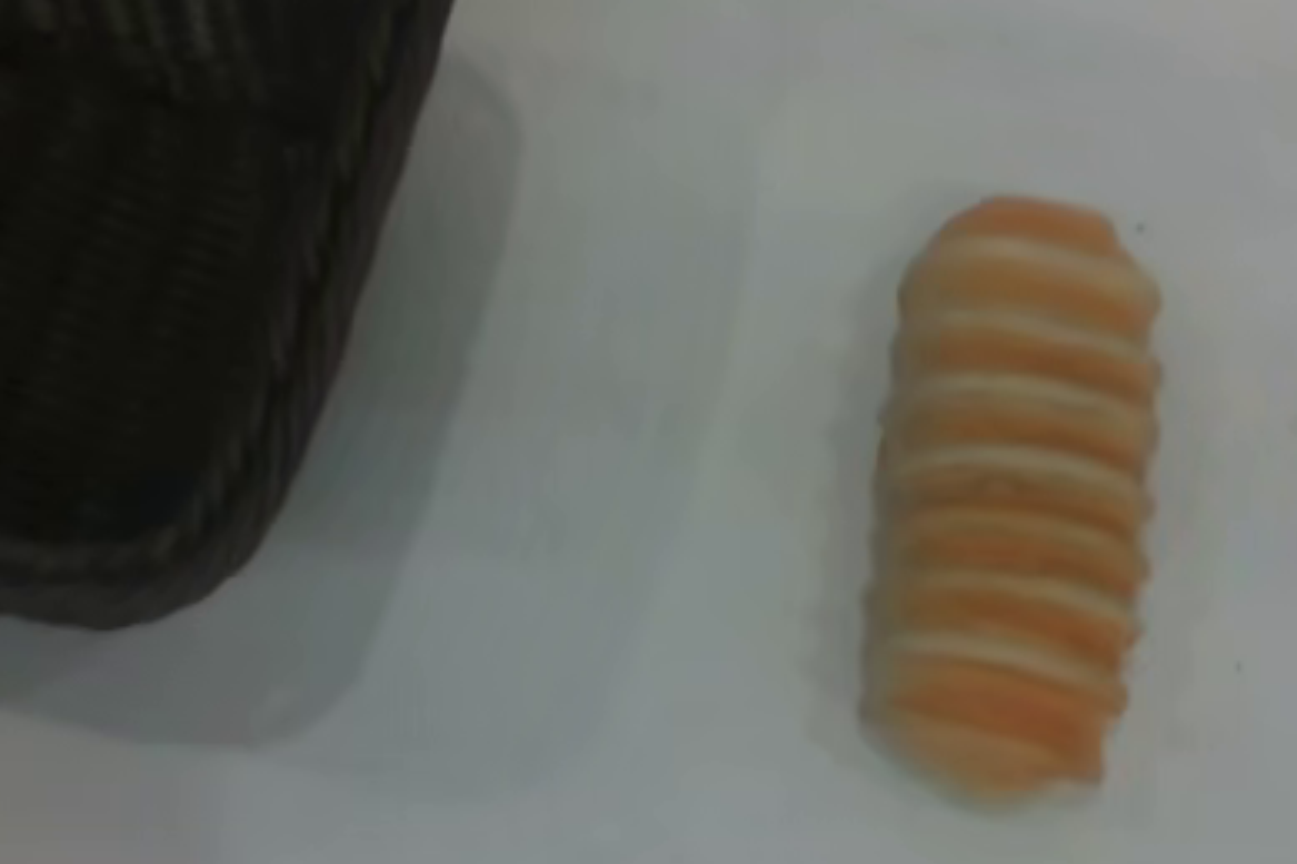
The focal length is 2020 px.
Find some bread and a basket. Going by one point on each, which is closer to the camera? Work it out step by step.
Bread: at (1018, 425), depth: about 46.9 cm
Basket: at (25, 58), depth: about 55.0 cm
Comparison: 46.9 < 55.0
Answer: bread
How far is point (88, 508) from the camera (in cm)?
50.5
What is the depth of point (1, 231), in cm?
53.7
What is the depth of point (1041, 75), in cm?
55.3
